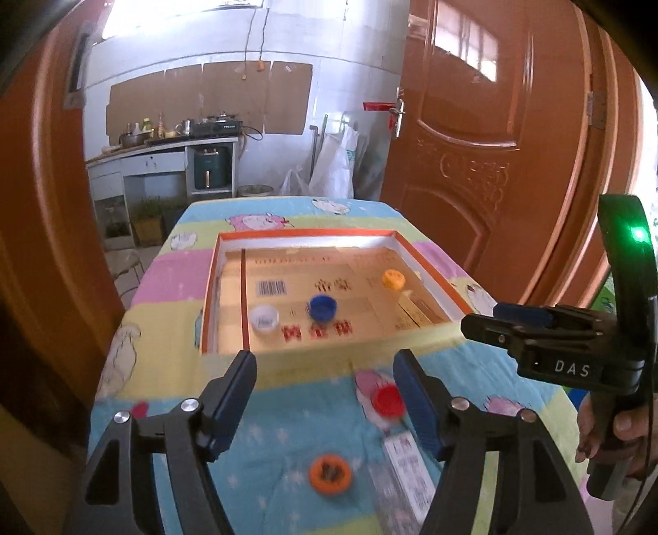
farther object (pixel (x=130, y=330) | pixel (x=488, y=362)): Pixel (x=488, y=362).
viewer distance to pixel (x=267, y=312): 26 cm.
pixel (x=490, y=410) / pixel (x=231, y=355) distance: 25 cm.
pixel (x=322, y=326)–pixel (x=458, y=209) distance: 67 cm.
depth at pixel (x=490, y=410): 20 cm.
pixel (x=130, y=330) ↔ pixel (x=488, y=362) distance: 41 cm.
